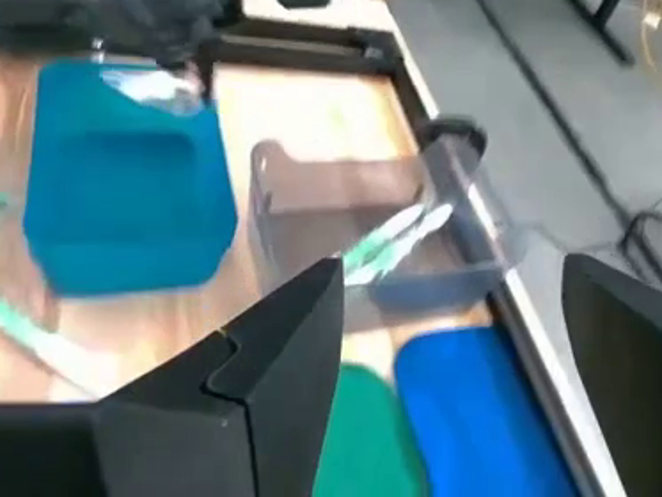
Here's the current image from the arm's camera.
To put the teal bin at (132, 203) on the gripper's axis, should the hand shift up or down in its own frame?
down
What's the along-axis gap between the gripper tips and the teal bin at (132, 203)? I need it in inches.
12.6
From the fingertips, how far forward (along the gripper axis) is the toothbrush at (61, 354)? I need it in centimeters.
19.8
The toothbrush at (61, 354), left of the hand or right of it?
left
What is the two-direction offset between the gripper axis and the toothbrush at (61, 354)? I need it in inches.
9.0 to the left, 6.8 down
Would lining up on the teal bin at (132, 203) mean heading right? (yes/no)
No.
